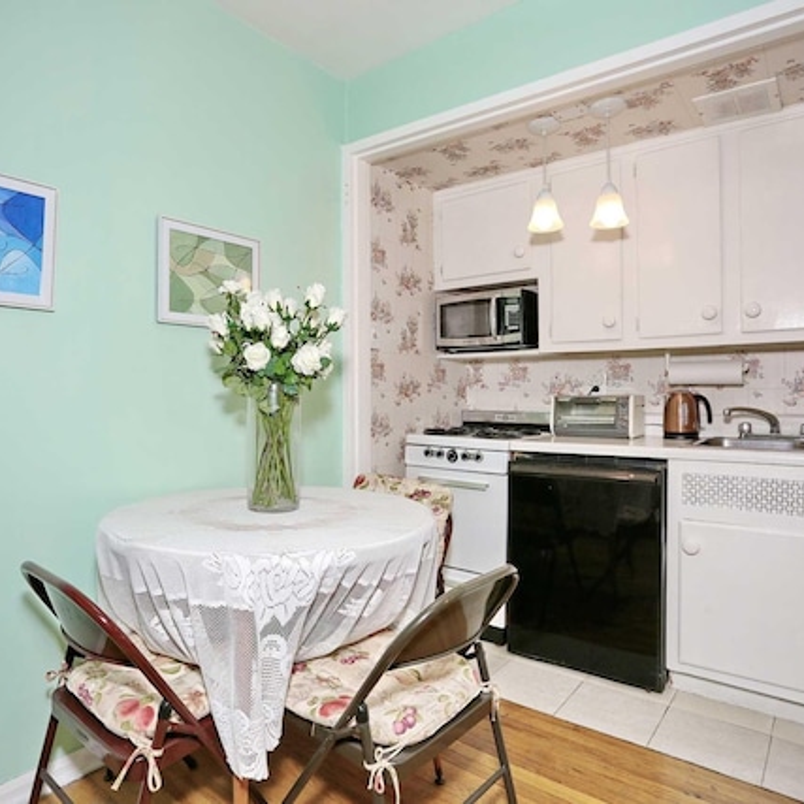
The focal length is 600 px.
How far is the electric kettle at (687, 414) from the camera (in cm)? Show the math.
Edge pixels: (687, 389), (687, 439)
Actual size ≈ 23.2 cm
Apparent size = 439 - 389 = 50 px
Distance = focal length · actual size / apparent size = 600 · 23.2 / 50 = 278.4 cm
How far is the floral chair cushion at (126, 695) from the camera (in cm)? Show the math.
Edge pixels: (97, 719), (196, 669)
Actual size ≈ 25.2 cm
Apparent size = √((196 - 97)² + (719 - 669)²) = 111 px
Distance = focal length · actual size / apparent size = 600 · 25.2 / 111 = 136.2 cm
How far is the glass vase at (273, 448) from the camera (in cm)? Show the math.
Edge pixels: (273, 382), (273, 513)
Actual size ≈ 37.1 cm
Apparent size = 513 - 382 = 131 px
Distance = focal length · actual size / apparent size = 600 · 37.1 / 131 = 169.9 cm
